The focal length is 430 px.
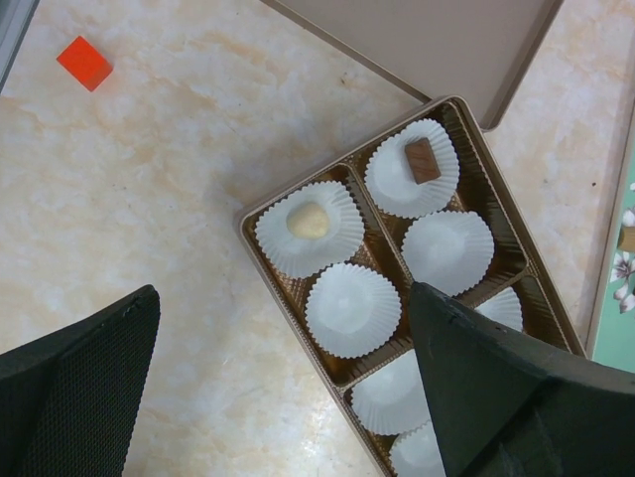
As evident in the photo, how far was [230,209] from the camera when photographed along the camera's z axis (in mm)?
354

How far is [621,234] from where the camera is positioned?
428 millimetres

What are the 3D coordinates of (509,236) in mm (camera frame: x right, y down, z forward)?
(158, -2, 367)

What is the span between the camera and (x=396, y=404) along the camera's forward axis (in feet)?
1.24

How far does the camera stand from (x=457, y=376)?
109mm

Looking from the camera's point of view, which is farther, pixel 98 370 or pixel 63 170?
pixel 63 170

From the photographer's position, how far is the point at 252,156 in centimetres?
35.4

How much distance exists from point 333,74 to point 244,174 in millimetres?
114

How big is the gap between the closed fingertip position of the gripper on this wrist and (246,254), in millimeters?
217

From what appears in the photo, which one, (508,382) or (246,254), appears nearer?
(508,382)

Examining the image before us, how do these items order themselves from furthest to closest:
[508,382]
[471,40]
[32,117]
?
[471,40] → [32,117] → [508,382]

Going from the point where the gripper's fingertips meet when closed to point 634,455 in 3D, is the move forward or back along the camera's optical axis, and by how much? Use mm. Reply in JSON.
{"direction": "back", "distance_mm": 89}

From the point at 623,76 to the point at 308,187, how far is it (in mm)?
333

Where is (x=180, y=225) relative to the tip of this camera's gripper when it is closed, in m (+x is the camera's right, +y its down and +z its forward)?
(-0.101, -0.030, 0.196)

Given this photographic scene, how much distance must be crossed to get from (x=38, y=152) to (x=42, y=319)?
0.434 feet

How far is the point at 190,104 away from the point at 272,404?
266 mm

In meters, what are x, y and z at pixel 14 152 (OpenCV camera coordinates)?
(-0.234, -0.066, 0.311)

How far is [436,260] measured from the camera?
37.7 cm

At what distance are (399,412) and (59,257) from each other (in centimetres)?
31.3

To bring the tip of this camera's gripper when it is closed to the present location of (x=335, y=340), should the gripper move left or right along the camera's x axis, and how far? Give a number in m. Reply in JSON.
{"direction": "right", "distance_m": 0.026}

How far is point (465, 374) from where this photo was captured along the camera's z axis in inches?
4.13

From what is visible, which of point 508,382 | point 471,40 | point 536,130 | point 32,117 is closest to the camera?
point 508,382

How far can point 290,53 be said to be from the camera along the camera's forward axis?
35.4 cm

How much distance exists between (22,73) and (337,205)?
0.27m

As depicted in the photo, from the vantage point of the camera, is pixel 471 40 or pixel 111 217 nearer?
pixel 111 217

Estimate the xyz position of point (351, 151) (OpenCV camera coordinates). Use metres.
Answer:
(0.024, -0.063, 0.313)

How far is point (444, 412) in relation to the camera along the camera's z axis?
118mm
